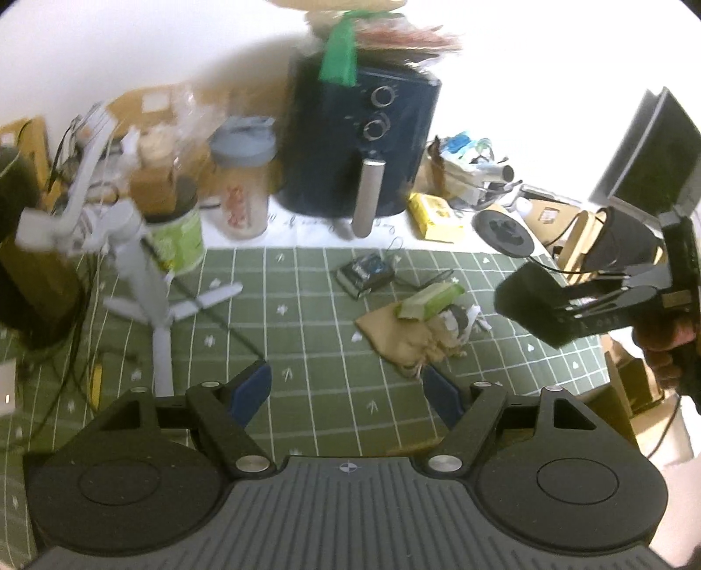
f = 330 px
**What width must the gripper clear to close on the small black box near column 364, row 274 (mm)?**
It measures about 57 millimeters.

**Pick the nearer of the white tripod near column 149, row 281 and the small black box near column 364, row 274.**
The white tripod is in front.

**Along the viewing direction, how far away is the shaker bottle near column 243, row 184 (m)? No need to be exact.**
Looks like 0.41 meters.

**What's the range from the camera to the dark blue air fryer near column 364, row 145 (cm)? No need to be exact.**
Roughly 45 centimeters from the viewpoint.

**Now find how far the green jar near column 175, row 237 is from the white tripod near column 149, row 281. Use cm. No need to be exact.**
Close to 12 centimeters.

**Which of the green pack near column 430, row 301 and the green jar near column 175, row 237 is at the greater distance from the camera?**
That would be the green pack.

